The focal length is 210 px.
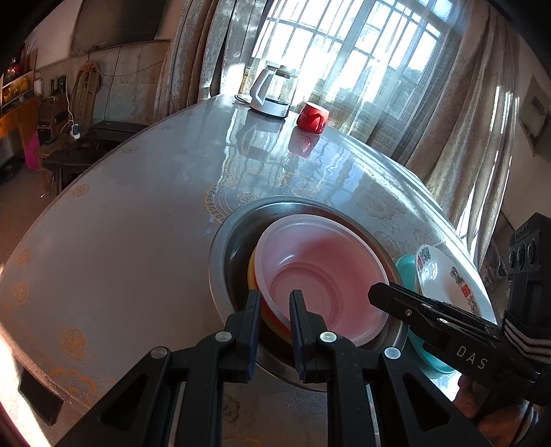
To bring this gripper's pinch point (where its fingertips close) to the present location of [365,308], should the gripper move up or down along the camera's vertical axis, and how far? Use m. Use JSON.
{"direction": "down", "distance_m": 0.022}

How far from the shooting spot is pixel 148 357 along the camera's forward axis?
62 millimetres

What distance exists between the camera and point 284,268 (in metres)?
0.18

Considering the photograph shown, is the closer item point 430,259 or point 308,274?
point 308,274

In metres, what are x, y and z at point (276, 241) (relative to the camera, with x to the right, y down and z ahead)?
(0.002, 0.001, 0.164)

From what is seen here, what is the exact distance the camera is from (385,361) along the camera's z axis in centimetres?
6.1

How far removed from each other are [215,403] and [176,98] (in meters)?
1.32

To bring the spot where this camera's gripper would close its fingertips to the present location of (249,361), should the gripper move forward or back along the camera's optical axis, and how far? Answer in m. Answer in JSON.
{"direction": "back", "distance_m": 0.058}

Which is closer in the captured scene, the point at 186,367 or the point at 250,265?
the point at 186,367

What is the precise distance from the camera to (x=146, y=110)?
101.4 cm

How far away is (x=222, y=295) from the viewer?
11.8 centimetres

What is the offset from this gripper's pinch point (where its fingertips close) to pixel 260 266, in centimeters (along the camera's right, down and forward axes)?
(-0.8, -1.8, 0.2)

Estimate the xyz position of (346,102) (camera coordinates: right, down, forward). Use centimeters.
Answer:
(38.7, -73.0, 89.9)

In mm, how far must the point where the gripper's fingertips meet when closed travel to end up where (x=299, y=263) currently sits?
66

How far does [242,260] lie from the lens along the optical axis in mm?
154

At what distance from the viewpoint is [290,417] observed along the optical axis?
118mm

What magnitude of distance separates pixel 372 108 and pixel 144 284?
1.25m

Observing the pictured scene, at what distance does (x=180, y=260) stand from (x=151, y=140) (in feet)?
0.88

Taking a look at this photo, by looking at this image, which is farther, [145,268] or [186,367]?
[145,268]

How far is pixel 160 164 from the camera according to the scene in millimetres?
264

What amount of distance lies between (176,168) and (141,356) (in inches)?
9.72

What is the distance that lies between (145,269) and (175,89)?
1.19 meters

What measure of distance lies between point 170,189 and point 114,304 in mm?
158

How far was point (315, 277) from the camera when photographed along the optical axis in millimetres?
192

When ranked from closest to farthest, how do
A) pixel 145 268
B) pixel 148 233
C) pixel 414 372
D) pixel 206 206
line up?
pixel 414 372 → pixel 145 268 → pixel 148 233 → pixel 206 206

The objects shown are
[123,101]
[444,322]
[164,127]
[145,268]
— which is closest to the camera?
[444,322]

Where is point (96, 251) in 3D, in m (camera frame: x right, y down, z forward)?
(-0.170, 0.011, 0.151)
